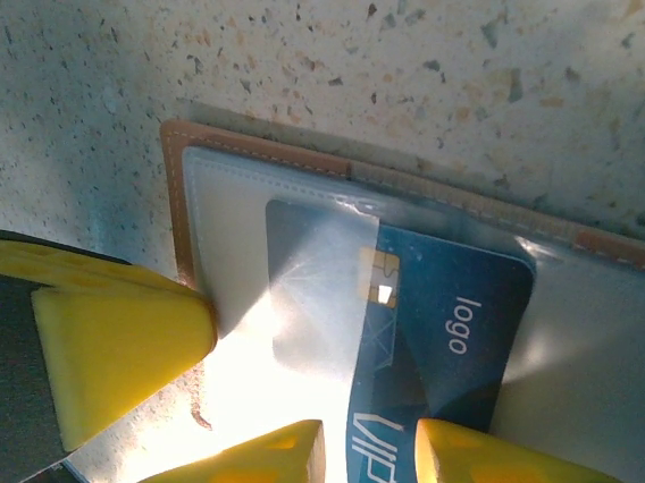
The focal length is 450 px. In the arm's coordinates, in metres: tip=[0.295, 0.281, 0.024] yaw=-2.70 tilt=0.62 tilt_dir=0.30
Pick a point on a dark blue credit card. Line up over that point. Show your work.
Dark blue credit card: at (449, 363)
Going straight down, the gripper lands at: (387, 425)
Offset right in the picture ~ 0.013 m
Offset up in the picture ~ 0.020 m
Picture right, in the arm's axes = (cos(yaw), sin(yaw)) = (cos(-2.70), sin(-2.70)) = (-0.904, -0.427)
Picture up, in the arm's axes = (-sin(yaw), cos(yaw)) = (0.427, -0.904)
Move = offset right * picture right + offset up * picture up = 0.013 * (-0.904, -0.427) + 0.020 * (0.427, -0.904) = (-0.003, -0.024) m
Goal = tip + move = (0.295, 0.281) + (-0.003, -0.024) = (0.292, 0.257) m
Distance to move = sqrt((-0.003)**2 + (-0.024)**2) = 0.024 m
Lined up before moving (within 0.02 m)? 0.024 >= 0.02, so no
